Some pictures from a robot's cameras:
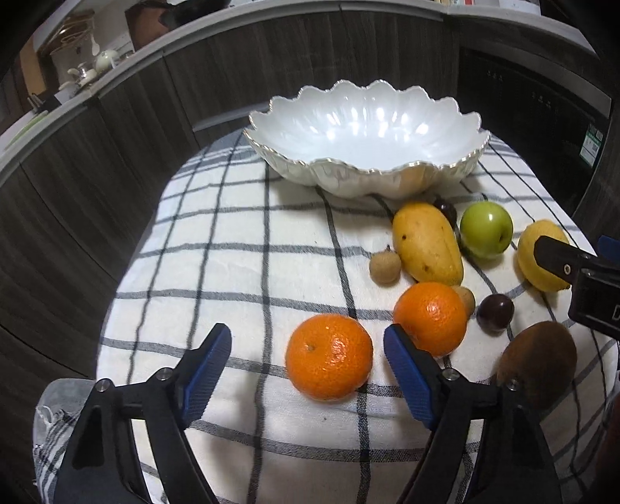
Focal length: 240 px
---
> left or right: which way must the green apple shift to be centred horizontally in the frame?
Left
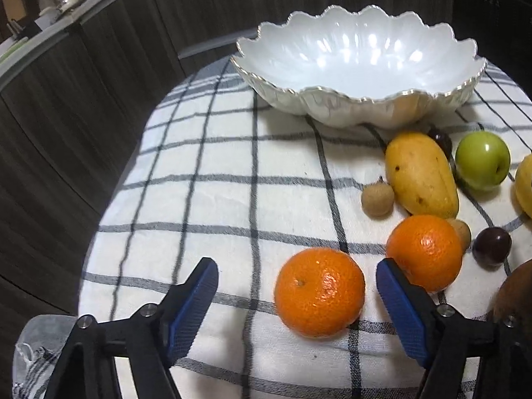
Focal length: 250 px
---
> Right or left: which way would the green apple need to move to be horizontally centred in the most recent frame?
Left
